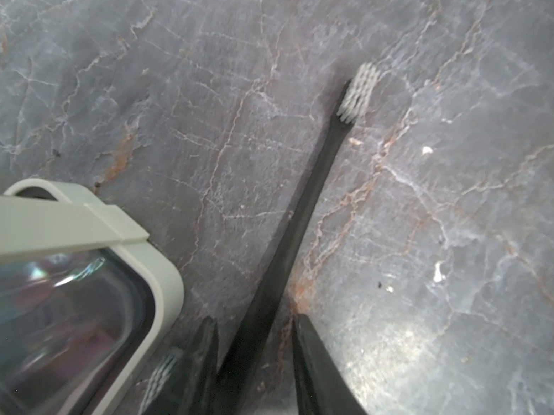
the toothbrush at pixel (244, 354) left/right from fingers	0.4 cm to the left
gripper-frame vertical shift to the toothbrush at pixel (244, 354)	1.1 cm down
